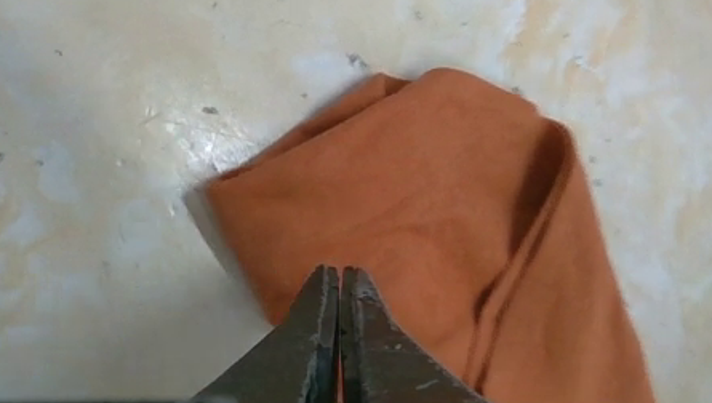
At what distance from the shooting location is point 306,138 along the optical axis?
0.588ft

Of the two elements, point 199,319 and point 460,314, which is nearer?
point 199,319

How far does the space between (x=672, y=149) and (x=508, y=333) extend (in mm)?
103

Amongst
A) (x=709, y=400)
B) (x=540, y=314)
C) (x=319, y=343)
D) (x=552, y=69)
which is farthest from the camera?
(x=709, y=400)

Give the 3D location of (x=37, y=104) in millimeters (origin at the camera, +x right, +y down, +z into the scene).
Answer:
(-70, -21, 150)

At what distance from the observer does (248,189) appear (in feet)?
0.539

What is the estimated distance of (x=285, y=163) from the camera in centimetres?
16.8

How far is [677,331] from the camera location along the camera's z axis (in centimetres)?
24.5

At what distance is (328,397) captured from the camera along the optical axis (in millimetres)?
86

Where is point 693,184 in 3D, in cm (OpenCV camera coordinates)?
(12.3, -0.6, 25.4)

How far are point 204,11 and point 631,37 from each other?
15.2cm

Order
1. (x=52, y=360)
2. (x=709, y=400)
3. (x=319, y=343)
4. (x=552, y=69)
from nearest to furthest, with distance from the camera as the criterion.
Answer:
(x=319, y=343)
(x=52, y=360)
(x=552, y=69)
(x=709, y=400)

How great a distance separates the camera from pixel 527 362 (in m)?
0.201

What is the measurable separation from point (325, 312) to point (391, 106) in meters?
0.081

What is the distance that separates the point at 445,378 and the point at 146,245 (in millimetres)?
92

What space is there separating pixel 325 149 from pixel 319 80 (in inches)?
0.84

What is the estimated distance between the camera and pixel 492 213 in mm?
200

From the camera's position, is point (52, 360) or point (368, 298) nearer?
point (368, 298)

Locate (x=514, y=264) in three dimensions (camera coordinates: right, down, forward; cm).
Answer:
(4.5, 1.8, 19.9)

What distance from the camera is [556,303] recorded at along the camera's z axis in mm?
204

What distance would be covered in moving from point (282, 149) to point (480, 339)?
77mm

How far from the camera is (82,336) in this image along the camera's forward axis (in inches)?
5.96

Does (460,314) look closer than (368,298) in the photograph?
No
